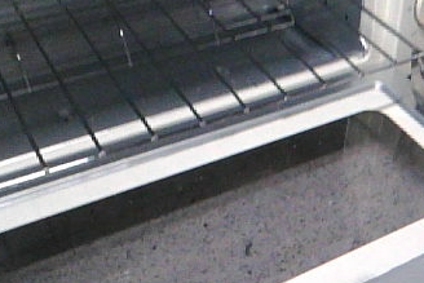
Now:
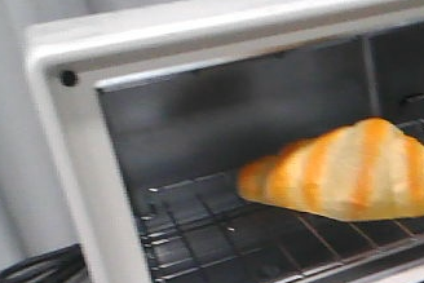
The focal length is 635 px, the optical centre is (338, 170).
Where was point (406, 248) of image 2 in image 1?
[235, 104]
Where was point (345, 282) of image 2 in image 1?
[161, 142]
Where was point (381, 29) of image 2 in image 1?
out of view
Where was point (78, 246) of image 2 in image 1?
out of view
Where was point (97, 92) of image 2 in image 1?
out of view
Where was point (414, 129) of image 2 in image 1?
out of view
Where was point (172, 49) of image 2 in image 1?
out of view
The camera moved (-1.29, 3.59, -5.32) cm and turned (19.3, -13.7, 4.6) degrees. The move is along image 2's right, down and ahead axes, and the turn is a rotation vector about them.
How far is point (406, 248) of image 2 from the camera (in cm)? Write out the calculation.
In image 1: (235, 104)
Lens distortion: small
Without the rotation = (235, 104) rotated by (-19.3, 13.7, -4.6) degrees = (392, 324)
Disparity in y = 324 − 248 = 76 px
Pixels from centre = 324 − 170 = 154 px
Depth = (focal length × move down − pixels from centre × move ahead) ÷ disparity = (635 × 3.59 − 154 × (-5.32)) ÷ 76 = (2279.65 − (-819.28)) ÷ 76 = 3098.93 ÷ 76 = 40.8 cm
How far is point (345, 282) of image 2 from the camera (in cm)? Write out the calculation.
In image 1: (161, 142)
Lens distortion: small
Without the rotation = (161, 142) rotated by (-19.3, 13.7, -4.6) degrees = (321, 368)
Disparity in y = 368 − 282 = 86 px
Pixels from centre = 368 − 170 = 198 px
Depth = (focal length × move down − pixels from centre × move ahead) ÷ disparity = (635 × 3.59 − 198 × (-5.32)) ÷ 86 = (2279.65 − (-1053.36)) ÷ 86 = 3333.01 ÷ 86 = 38.8 cm
